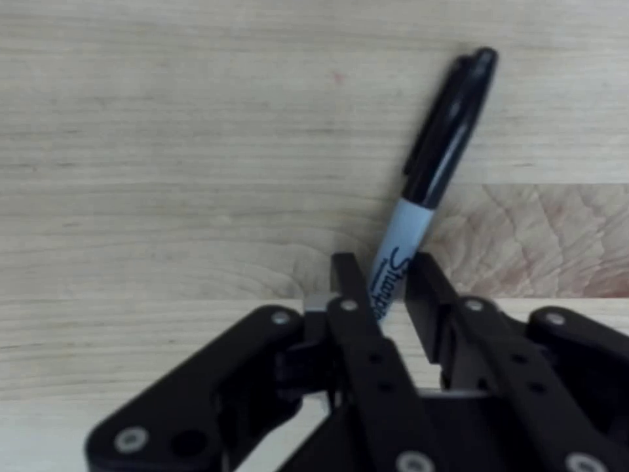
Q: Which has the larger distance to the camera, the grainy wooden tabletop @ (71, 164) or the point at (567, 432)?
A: the grainy wooden tabletop @ (71, 164)
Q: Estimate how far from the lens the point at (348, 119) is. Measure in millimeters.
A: roughly 158 millimeters
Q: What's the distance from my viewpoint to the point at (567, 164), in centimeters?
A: roughly 16 centimeters
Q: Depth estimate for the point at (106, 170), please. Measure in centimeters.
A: roughly 16 centimeters
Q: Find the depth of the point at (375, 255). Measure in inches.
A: roughly 7 inches
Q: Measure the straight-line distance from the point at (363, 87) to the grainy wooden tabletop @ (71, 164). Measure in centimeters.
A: roughly 10 centimeters
